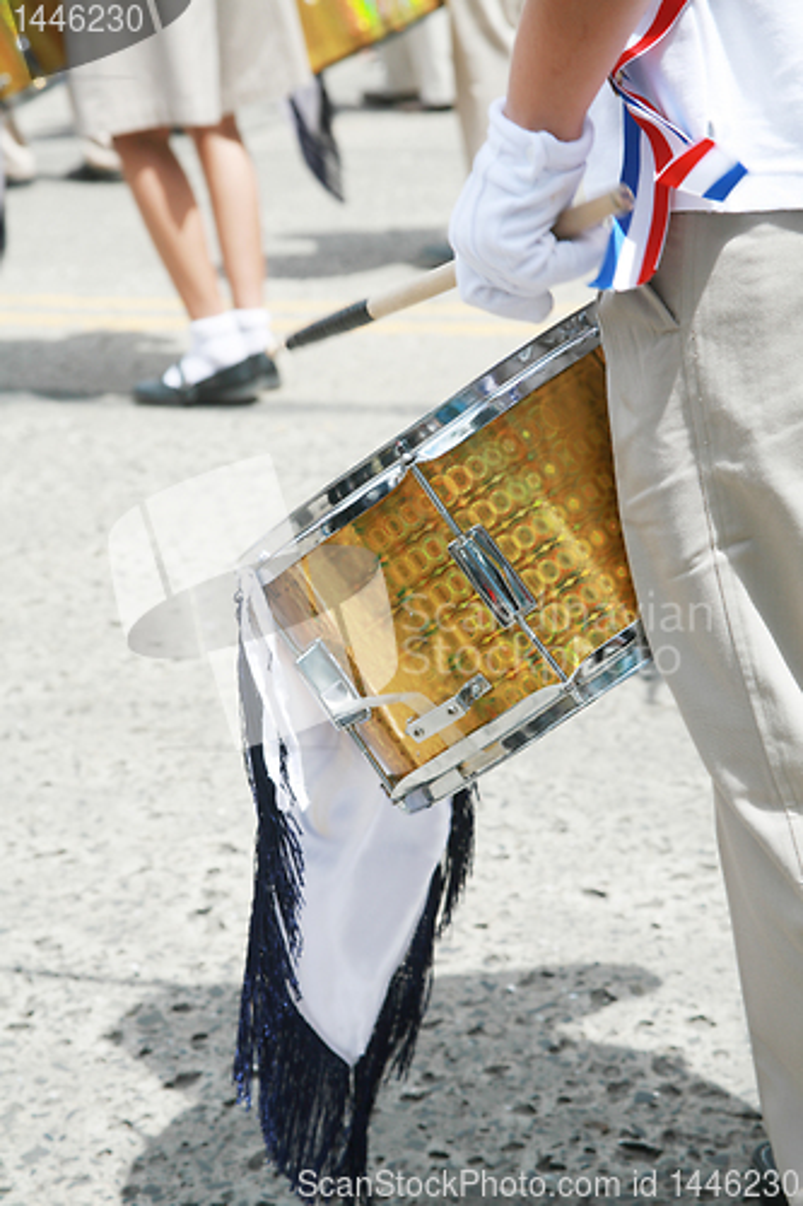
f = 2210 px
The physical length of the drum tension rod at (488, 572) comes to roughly 0.2 m.
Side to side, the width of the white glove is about 0.1 m.
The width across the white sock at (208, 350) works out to 0.1 m.
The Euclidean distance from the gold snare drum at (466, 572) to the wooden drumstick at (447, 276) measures 0.2 m.
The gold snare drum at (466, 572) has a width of 0.4 m.
